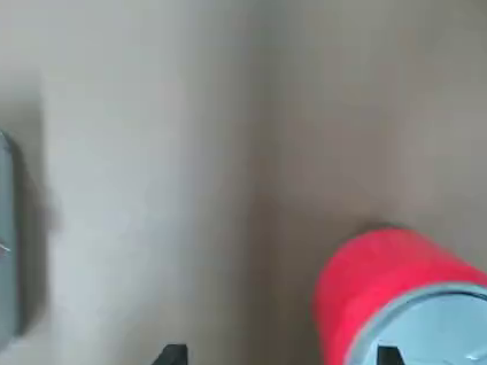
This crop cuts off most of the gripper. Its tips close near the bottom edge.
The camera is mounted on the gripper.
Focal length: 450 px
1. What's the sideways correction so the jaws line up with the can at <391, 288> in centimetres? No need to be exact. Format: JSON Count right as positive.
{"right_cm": 7}
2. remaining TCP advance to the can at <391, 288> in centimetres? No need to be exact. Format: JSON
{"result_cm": 20}
